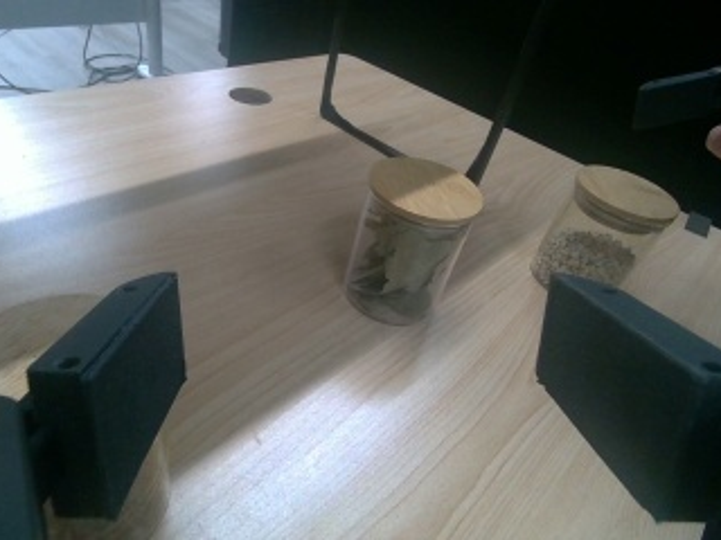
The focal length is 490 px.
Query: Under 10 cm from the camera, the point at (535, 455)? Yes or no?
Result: no
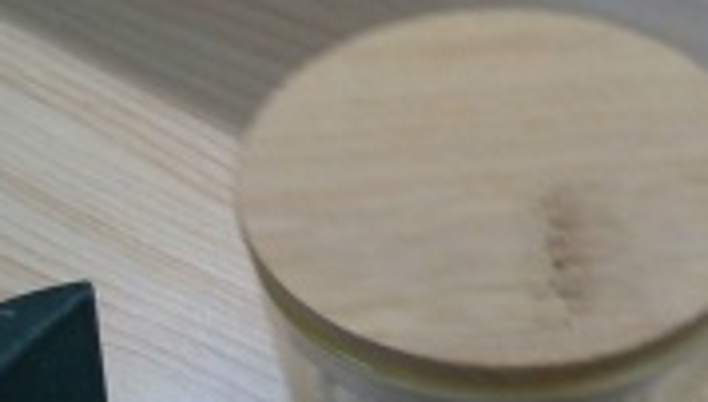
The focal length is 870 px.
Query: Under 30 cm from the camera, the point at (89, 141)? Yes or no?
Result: yes
